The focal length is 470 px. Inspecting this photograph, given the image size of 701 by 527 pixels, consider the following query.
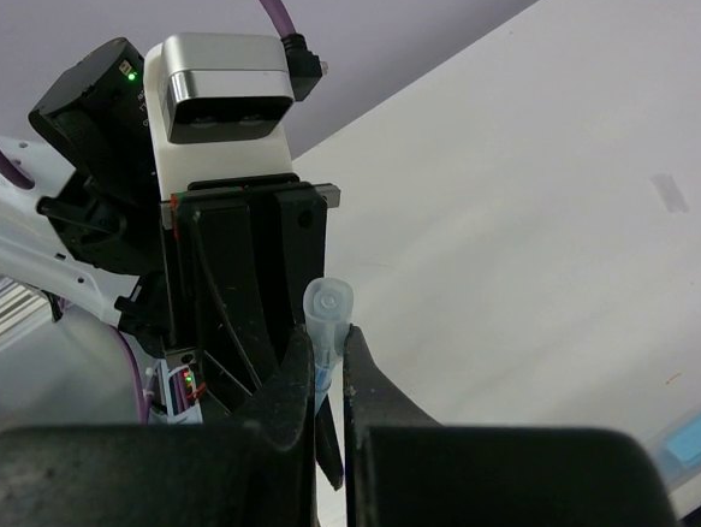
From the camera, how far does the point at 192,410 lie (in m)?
0.508

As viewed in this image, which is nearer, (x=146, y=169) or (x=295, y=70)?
(x=295, y=70)

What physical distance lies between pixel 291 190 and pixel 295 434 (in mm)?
142

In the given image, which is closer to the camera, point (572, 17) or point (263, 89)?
point (263, 89)

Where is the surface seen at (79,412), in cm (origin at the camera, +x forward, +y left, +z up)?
(58.2, 34.5, -19.0)

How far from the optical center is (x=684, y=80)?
1.678ft

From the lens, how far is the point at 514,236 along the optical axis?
482mm

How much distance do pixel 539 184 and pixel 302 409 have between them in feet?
1.590

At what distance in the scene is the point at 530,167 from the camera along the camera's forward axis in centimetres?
52.4

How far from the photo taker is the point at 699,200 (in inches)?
16.88

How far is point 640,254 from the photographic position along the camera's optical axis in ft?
1.381

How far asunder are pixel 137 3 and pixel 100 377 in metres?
0.470

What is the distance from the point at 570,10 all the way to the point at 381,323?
1.699ft

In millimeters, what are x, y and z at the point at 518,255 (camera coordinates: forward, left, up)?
(468, -166, 7)

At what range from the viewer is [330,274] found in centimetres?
54.9

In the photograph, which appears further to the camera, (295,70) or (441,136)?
(441,136)

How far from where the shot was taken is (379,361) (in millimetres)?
461

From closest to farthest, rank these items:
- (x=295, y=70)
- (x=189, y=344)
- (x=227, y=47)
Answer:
(x=227, y=47) < (x=295, y=70) < (x=189, y=344)

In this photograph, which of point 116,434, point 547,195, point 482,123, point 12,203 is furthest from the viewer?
point 482,123

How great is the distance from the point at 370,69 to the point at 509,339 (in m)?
0.488

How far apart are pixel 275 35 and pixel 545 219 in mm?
428

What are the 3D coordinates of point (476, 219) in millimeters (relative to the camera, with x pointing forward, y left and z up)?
(513, -136, 47)

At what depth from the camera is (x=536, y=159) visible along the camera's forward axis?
0.527m
